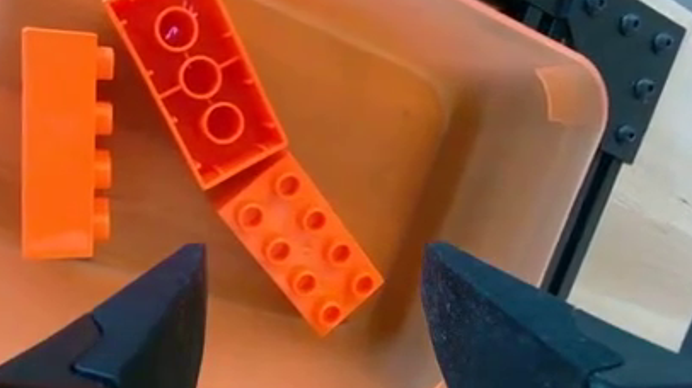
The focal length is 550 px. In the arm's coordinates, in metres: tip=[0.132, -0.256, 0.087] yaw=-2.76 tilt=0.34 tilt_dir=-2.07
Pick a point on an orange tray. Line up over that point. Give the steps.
Orange tray: at (513, 169)
Going straight down, the gripper lands at: (236, 191)
Gap right in the picture: about 0.097 m
Gap up in the picture: about 0.006 m
Picture right, in the arm's axes = (cos(yaw), sin(yaw)) = (cos(-2.76), sin(-2.76)) = (-0.928, -0.372)
Picture up, in the arm's axes = (-sin(yaw), cos(yaw)) = (0.372, -0.928)
Move = gap right * picture right + gap up * picture up = 0.097 * (-0.928, -0.372) + 0.006 * (0.372, -0.928) = (-0.088, -0.042) m
Goal = tip + move = (0.132, -0.256) + (-0.088, -0.042) = (0.044, -0.298) m
Length of the move = sqrt((-0.088)^2 + (-0.042)^2) = 0.098 m
Already lined up (within 0.02 m)? 0.098 >= 0.02, so no
